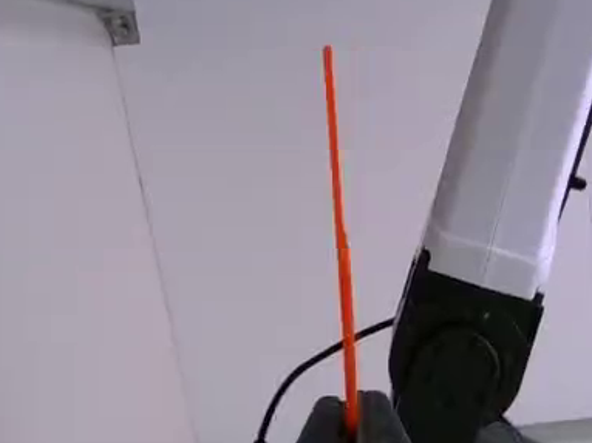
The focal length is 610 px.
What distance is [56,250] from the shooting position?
2.098 ft

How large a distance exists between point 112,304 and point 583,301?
0.612 metres

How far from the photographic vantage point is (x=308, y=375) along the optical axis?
0.887m

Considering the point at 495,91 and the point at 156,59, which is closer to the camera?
the point at 495,91

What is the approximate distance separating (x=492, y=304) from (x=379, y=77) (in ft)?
1.891

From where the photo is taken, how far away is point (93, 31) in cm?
77.5

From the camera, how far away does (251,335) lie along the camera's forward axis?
2.908ft

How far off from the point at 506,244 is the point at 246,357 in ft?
2.266

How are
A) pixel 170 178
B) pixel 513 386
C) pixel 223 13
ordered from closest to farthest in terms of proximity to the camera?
pixel 513 386, pixel 223 13, pixel 170 178

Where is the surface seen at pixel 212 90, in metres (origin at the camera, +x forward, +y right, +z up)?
(0.817, -0.110, 0.175)

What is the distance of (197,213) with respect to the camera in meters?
0.856

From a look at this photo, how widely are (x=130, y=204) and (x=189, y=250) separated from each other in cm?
10.6

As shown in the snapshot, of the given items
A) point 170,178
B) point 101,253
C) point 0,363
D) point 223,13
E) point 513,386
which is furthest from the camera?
point 170,178

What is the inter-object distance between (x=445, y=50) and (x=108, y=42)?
1.445 ft

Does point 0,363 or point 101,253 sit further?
point 101,253

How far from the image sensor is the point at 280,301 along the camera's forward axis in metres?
0.868

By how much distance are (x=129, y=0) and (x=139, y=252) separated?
32.9 centimetres

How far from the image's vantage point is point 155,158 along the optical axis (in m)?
0.848

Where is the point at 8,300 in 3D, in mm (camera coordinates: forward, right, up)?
(560, -253, -69)

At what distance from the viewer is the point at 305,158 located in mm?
817

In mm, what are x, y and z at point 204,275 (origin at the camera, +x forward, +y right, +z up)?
(875, -127, -76)

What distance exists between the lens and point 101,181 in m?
0.751

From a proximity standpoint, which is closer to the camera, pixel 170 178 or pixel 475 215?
pixel 475 215
